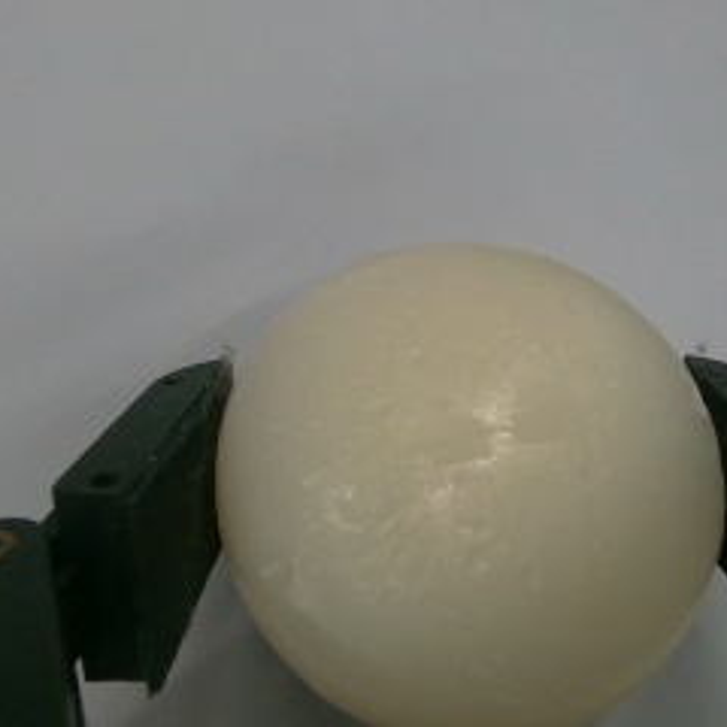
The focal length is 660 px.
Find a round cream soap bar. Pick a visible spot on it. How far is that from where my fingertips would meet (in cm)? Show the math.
Where the fingertips would meet: at (444, 407), depth ≈ 11.4 cm
Round cream soap bar: at (471, 474), depth ≈ 7.2 cm
Ahead = object depth - fingertip depth = 7.2 - 11.4 = -4.2 cm
Right of the fingertips ≈ 0.0 cm
Down from the fingertips ≈ 0.5 cm
Total distance = √(ahead² + right² + down²) = √((-4.2)² + 0.0² + 0.5²) = 4.2 cm
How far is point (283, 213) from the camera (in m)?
0.138
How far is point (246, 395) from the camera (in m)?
0.084
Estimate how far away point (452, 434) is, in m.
0.074
